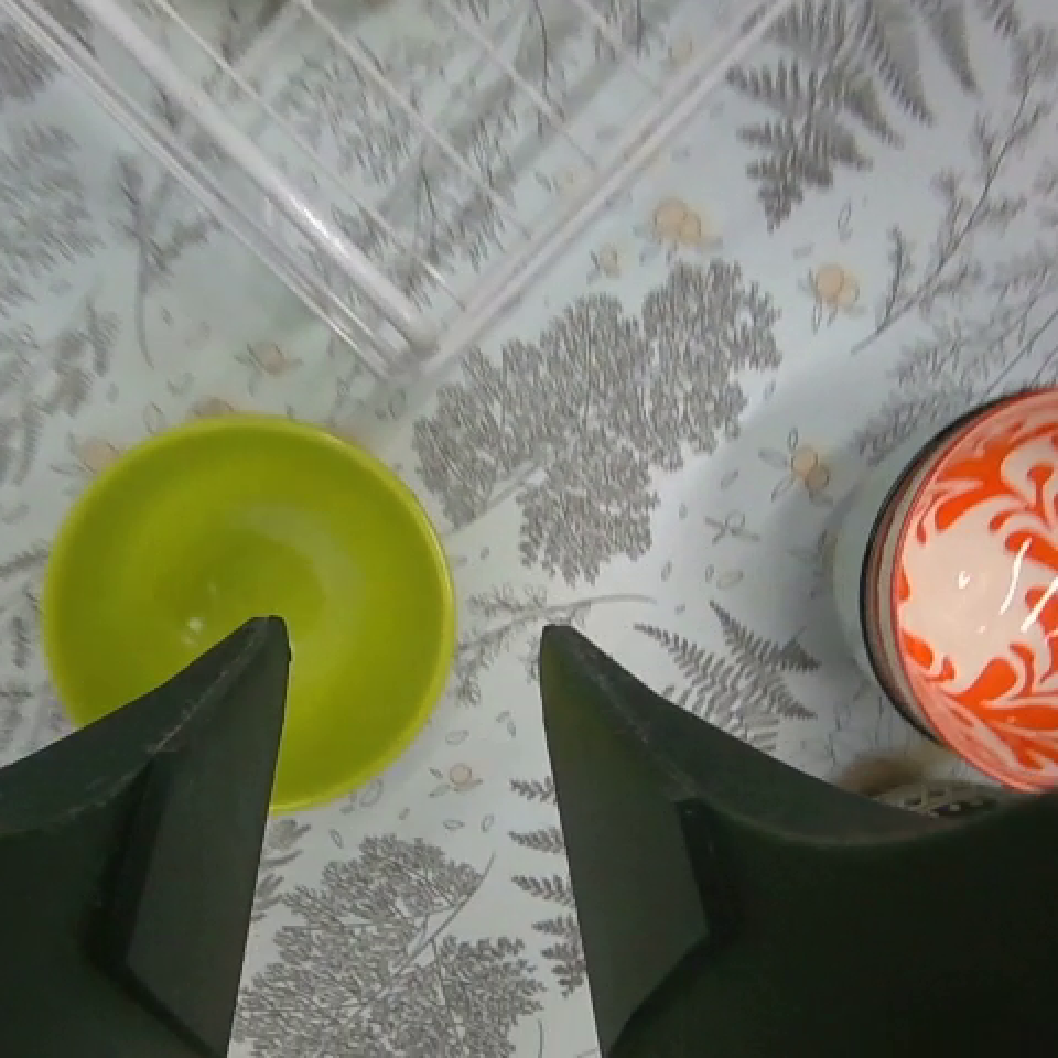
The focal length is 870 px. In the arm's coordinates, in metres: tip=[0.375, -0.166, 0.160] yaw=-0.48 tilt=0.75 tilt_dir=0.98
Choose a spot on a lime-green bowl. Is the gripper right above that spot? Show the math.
Lime-green bowl: at (232, 519)
Going straight down, the gripper lands at: (379, 552)
Offset right in the picture ≈ -0.042 m
Offset up in the picture ≈ 0.010 m
Picture right, in the arm's axes = (cos(yaw), sin(yaw)) = (cos(-0.48), sin(-0.48)) = (0.887, -0.462)
Picture up, in the arm's axes = (-sin(yaw), cos(yaw)) = (0.462, 0.887)
Move = offset right · picture right + offset up · picture up = -0.042 · (0.887, -0.462) + 0.010 · (0.462, 0.887) = (-0.033, 0.028) m
Target = tip + move = (0.375, -0.166) + (-0.033, 0.028) = (0.342, -0.138) m
Length of the move = √((-0.033)² + 0.028²) = 0.043 m
Lined up (within 0.02 m)? 0.043 ≥ 0.02, so no
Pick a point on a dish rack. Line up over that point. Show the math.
Dish rack: at (404, 153)
Going straight down, the gripper lands at: (379, 552)
Offset right in the picture ≈ 0.009 m
Offset up in the picture ≈ 0.123 m
Picture right, in the arm's axes = (cos(yaw), sin(yaw)) = (cos(-0.48), sin(-0.48)) = (0.887, -0.462)
Picture up, in the arm's axes = (-sin(yaw), cos(yaw)) = (0.462, 0.887)
Move = offset right · picture right + offset up · picture up = 0.009 · (0.887, -0.462) + 0.123 · (0.462, 0.887) = (0.065, 0.105) m
Target = tip + move = (0.375, -0.166) + (0.065, 0.105) = (0.440, -0.061) m
Length of the move = √(0.065² + 0.105²) = 0.123 m
Lined up before the move (within 0.02 m)? 0.123 ≥ 0.02, so no
